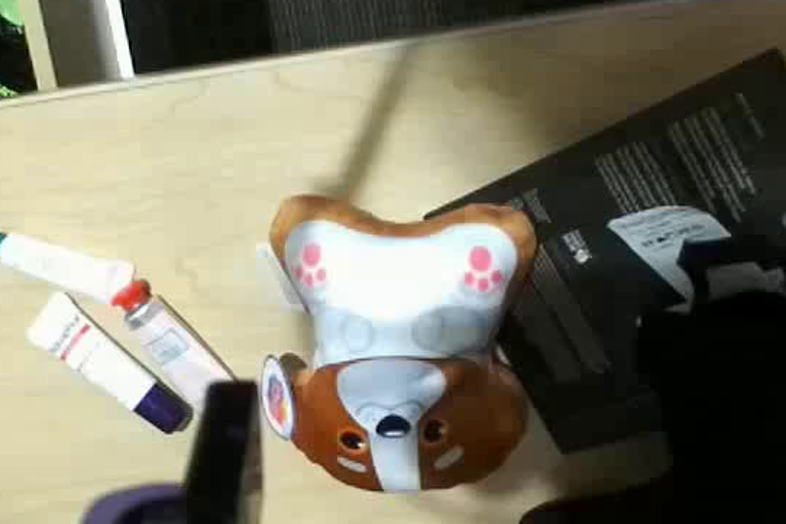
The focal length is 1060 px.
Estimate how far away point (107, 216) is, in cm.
48.6
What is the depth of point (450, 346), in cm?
42.0
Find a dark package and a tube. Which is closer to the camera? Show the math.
Dark package: pixel (718, 151), depth ≈ 38.2 cm
Tube: pixel (62, 332), depth ≈ 50.1 cm
Compare the depths: 38.2 < 50.1
Closer to the camera: dark package
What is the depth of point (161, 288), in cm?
49.4
